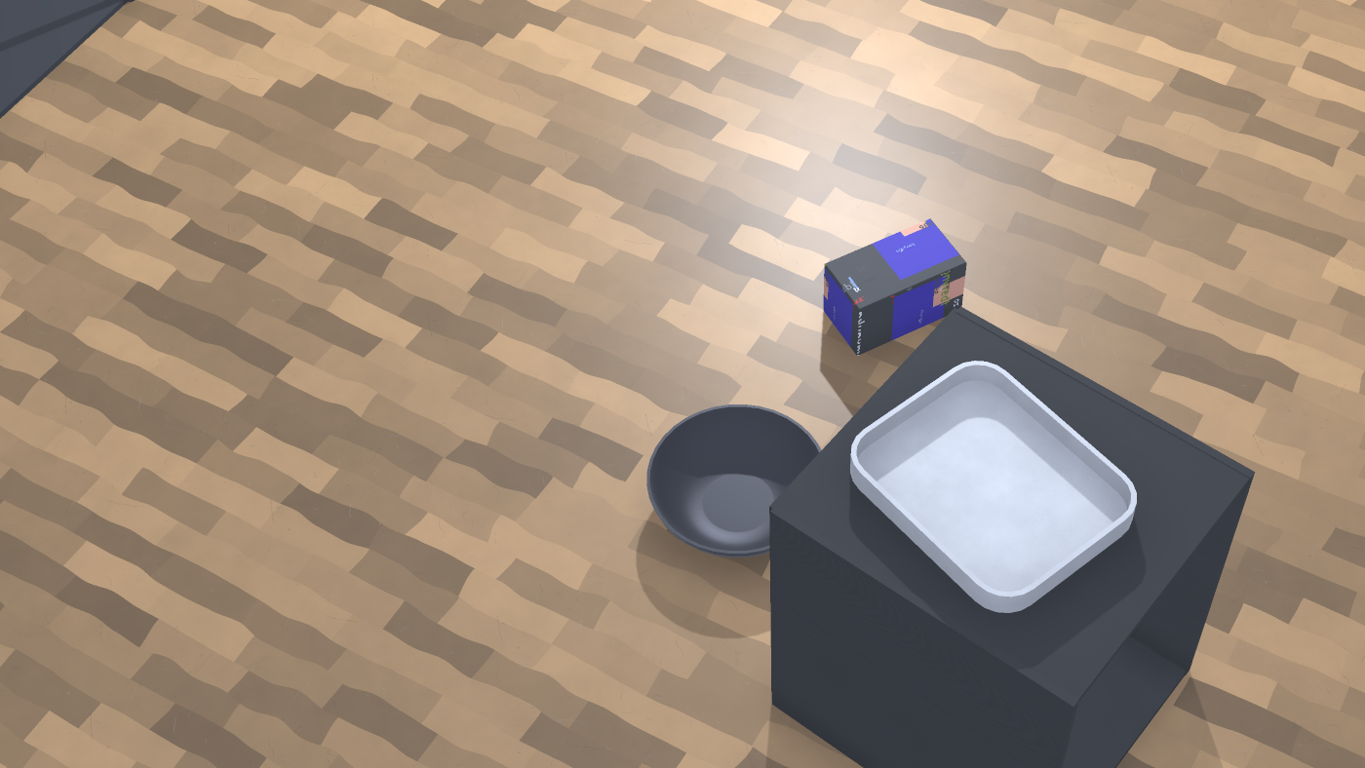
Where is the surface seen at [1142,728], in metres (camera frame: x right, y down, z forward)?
(0.398, 0.299, 1.713)

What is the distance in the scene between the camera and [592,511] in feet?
6.178

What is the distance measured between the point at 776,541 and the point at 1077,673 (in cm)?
25.6

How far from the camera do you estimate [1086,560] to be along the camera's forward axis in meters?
1.464

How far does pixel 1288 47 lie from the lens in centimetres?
222.6

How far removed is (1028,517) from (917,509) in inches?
3.25

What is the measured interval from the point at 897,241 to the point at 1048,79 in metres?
0.363

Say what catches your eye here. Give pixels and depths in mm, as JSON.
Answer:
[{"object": "tray", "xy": [993, 485], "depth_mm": 1509}, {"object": "box", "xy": [893, 287], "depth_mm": 1940}]

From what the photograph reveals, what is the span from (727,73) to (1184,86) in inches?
19.99

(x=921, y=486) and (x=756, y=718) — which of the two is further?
(x=756, y=718)

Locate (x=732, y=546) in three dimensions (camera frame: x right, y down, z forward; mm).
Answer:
(47, 151, 1842)

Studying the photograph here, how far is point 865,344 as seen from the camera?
197.5 cm

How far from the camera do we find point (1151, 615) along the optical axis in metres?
1.722

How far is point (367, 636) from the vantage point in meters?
1.809

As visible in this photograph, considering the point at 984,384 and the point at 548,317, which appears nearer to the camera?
the point at 984,384

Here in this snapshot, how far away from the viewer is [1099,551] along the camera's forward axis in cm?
146.8

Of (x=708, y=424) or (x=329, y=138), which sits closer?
(x=708, y=424)

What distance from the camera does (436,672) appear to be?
178.3 centimetres
